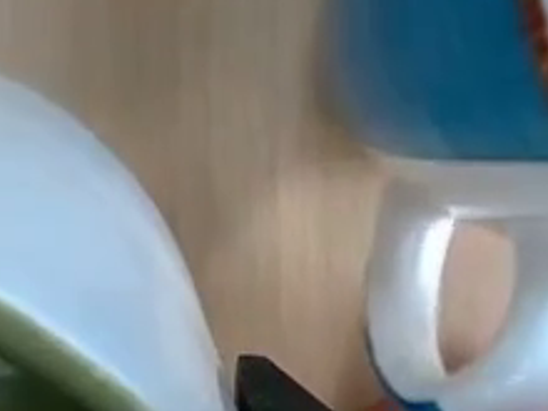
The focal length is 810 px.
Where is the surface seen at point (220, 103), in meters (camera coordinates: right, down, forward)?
(-0.013, -0.023, 0.185)

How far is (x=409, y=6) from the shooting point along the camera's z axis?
0.390ft

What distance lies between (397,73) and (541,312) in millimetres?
40

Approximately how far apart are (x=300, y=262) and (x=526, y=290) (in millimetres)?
77

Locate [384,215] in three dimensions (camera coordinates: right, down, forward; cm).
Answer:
(2.1, 0.2, 17.1)

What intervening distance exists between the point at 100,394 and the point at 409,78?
0.260 feet

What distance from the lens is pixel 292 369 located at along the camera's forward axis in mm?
193

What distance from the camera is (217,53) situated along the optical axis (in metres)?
0.185

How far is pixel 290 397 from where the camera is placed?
0.094 metres

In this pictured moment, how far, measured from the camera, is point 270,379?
99 millimetres

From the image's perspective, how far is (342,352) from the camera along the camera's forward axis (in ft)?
0.645

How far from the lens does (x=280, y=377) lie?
0.100 metres

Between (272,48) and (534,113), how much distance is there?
10.0 centimetres

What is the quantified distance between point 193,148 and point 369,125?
0.156 feet

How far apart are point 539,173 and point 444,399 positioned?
42 millimetres

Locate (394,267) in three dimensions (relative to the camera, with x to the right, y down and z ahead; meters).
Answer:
(0.022, 0.012, 0.163)

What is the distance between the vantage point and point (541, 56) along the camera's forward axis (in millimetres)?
91

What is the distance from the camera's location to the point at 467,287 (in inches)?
8.05
